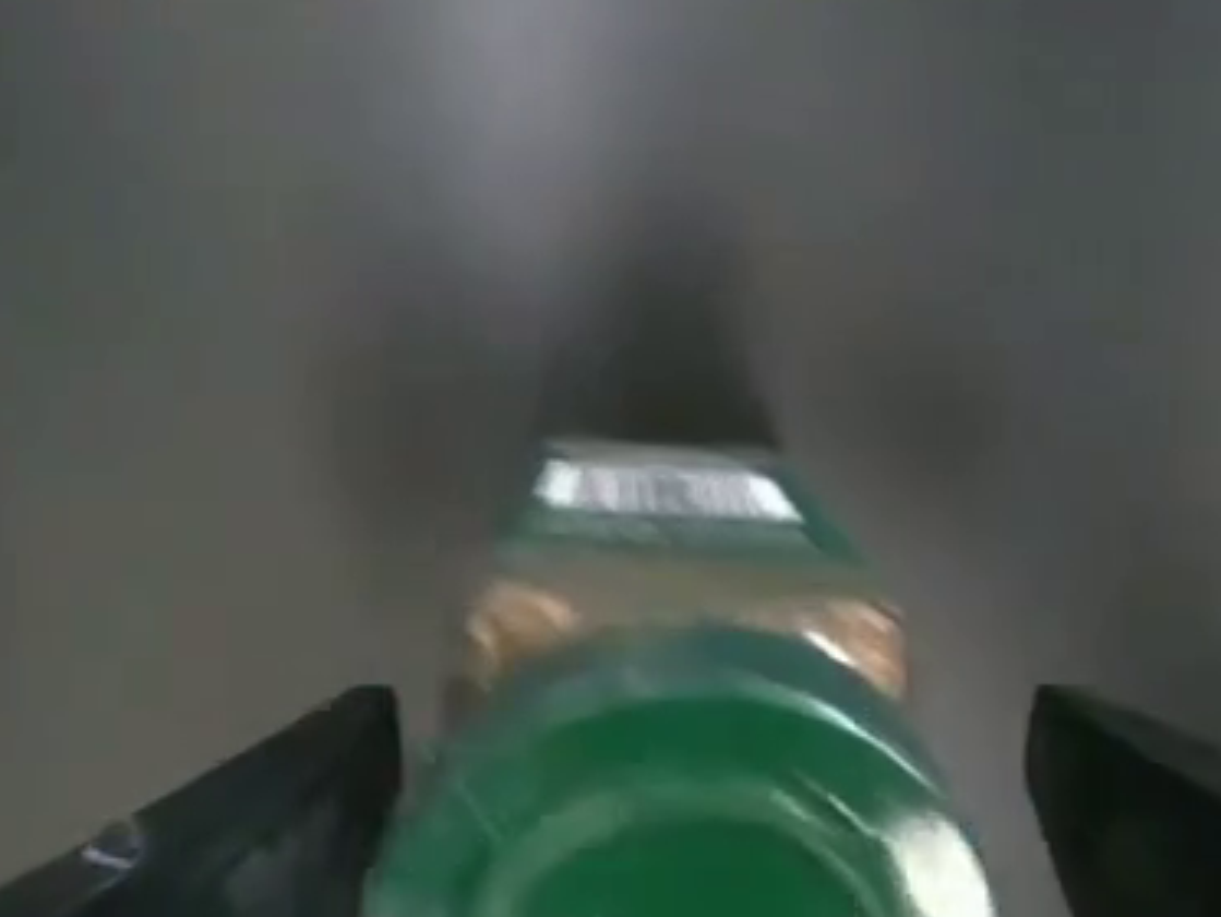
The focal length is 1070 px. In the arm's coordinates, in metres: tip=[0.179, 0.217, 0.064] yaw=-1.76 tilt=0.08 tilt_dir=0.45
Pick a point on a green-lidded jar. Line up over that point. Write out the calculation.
Green-lidded jar: pixel (679, 862)
Going straight down, the gripper lands at: (743, 746)
Offset right in the picture ~ -0.006 m
Offset up in the picture ~ 0.012 m, after correcting for the viewing angle (in raw pixels, the point is below the landing spot)
Picture right, in the arm's axes = (cos(yaw), sin(yaw)) = (cos(-1.76), sin(-1.76)) = (-0.188, -0.982)
Picture up, in the arm's axes = (-sin(yaw), cos(yaw)) = (0.982, -0.188)
Move = offset right * picture right + offset up * picture up = -0.006 * (-0.188, -0.982) + 0.012 * (0.982, -0.188) = (0.013, 0.004) m
New position = tip + move = (0.179, 0.217) + (0.013, 0.004) = (0.192, 0.221) m
Length of the move = sqrt(0.013**2 + 0.004**2) = 0.014 m
Lined up already (within 0.02 m)? 0.014 < 0.02, so yes
